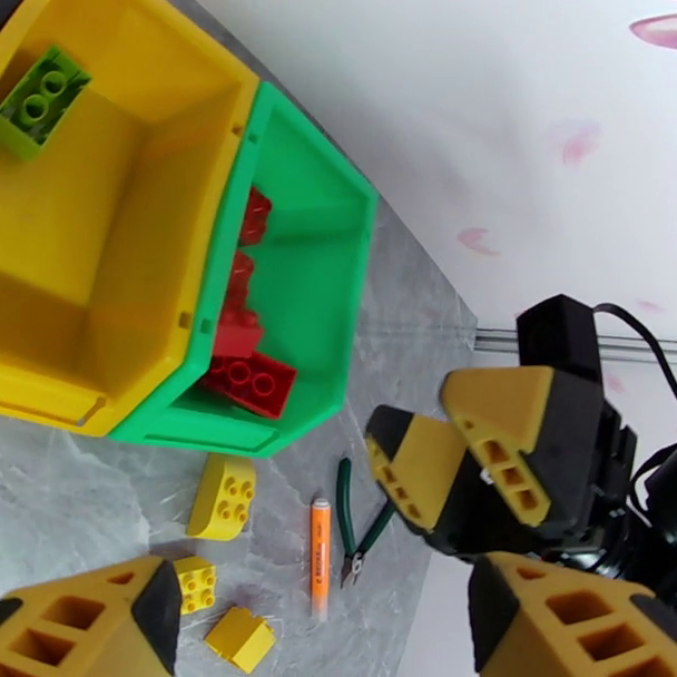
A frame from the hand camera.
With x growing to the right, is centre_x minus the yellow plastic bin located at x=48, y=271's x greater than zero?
Yes
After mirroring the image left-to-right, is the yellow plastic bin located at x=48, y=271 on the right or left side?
Right
